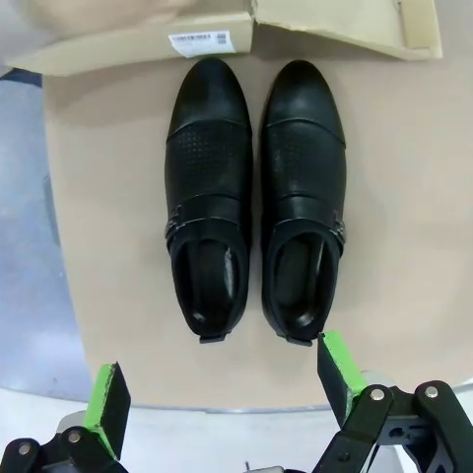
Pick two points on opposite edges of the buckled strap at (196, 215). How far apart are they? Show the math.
Actual size ≈ 6.8 cm
Opposite edges: (168, 221), (241, 206)
Size in the image = √((241 - 168)² + (221 - 206)²) = 75 px
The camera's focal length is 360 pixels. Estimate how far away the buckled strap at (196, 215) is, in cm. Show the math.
Depth = focal length · actual size / size in the image = 360 · 6.8 / 75 = 32.6 cm
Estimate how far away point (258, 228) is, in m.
0.385
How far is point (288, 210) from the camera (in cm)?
29.8
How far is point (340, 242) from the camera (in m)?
0.308
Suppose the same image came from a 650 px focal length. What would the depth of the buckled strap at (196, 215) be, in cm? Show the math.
Depth = focal length · actual size / size in the image = 650 · 6.8 / 75 = 58.9 cm
